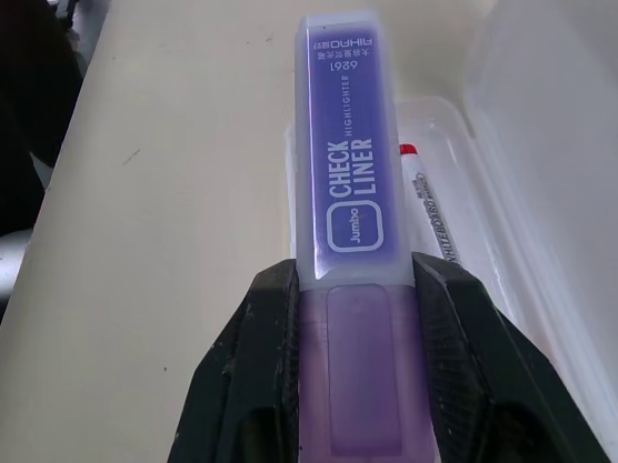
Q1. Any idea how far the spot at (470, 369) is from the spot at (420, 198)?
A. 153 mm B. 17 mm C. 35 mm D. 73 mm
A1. A

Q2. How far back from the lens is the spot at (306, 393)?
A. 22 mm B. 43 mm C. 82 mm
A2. C

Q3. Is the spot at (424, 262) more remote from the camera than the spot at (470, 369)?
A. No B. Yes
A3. B

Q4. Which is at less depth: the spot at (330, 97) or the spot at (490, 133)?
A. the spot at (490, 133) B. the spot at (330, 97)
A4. B

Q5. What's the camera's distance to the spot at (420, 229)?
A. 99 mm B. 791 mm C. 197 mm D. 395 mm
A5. C

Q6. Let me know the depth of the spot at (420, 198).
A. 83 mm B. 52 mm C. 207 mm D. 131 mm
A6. C

